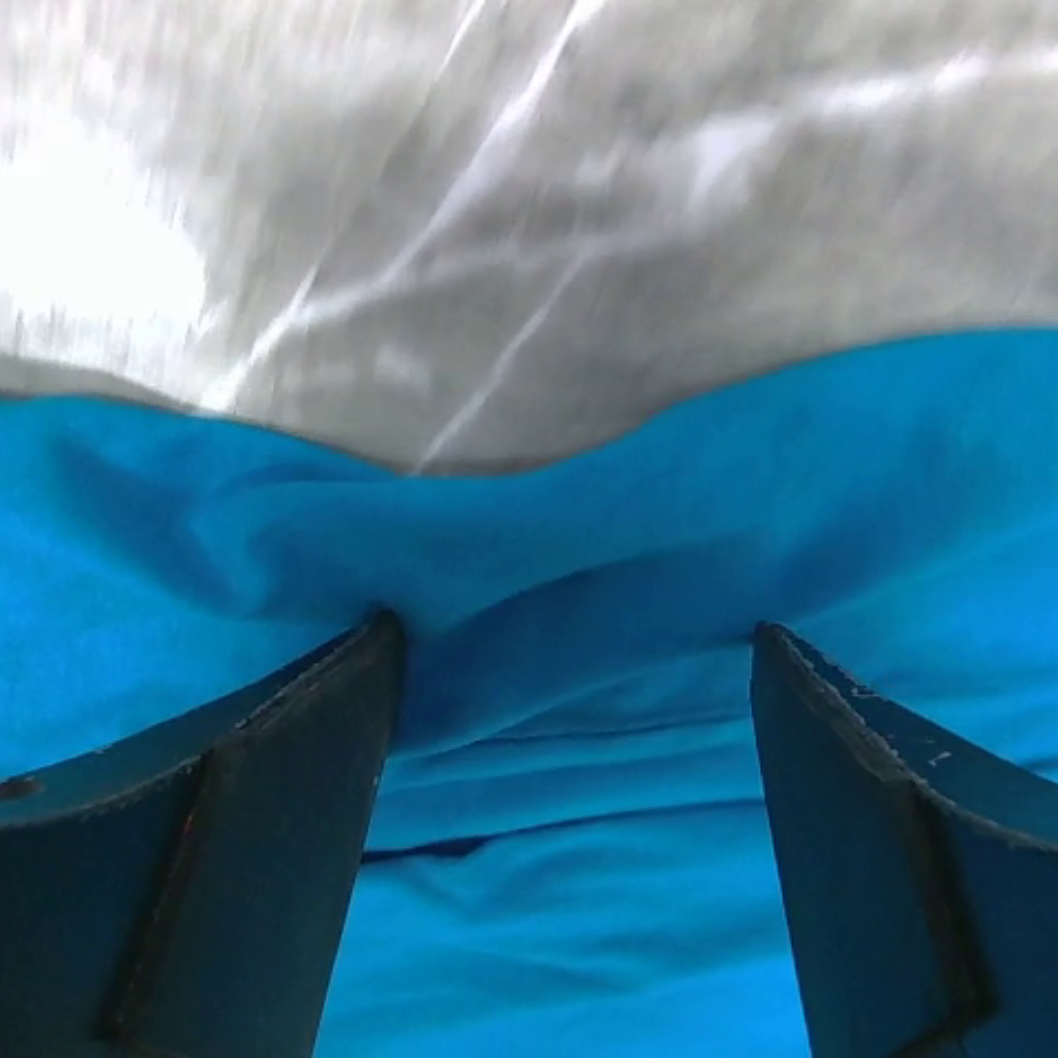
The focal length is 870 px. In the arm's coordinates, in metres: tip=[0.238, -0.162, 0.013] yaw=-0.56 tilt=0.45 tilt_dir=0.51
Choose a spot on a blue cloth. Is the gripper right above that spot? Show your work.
Blue cloth: at (1034, 530)
Spot straight below the gripper: (558, 606)
Gap right in the image ≈ 0.089 m
Gap up in the image ≈ 0.011 m
Image right, in the arm's axes = (cos(yaw), sin(yaw)) = (cos(-0.56), sin(-0.56)) = (0.847, -0.531)
Image up, in the arm's axes = (-sin(yaw), cos(yaw)) = (0.531, 0.847)
Move = gap right * image right + gap up * image up = 0.089 * (0.847, -0.531) + 0.011 * (0.531, 0.847) = (0.081, -0.038) m
Goal = tip + move = (0.238, -0.162) + (0.081, -0.038) = (0.319, -0.200) m
Length of the move = sqrt(0.081^2 + (-0.038)^2) = 0.089 m
Lined up (within 0.02 m)? 0.089 >= 0.02, so no
